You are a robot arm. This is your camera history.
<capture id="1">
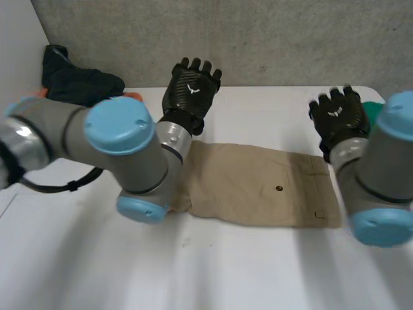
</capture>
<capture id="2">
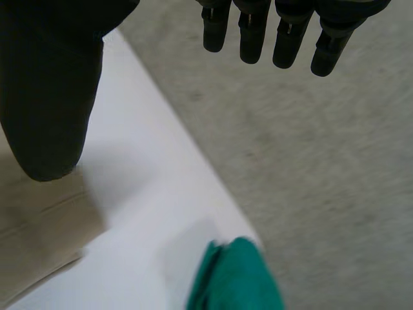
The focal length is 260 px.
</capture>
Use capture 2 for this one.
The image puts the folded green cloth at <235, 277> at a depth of 32 cm.
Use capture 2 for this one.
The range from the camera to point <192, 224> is 43 cm.
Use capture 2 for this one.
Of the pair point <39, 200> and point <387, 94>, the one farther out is point <387, 94>.
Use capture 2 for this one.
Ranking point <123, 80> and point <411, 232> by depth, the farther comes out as point <411, 232>.
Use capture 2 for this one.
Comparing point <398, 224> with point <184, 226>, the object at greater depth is point <398, 224>.
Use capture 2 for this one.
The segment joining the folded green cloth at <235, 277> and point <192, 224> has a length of 13 cm.
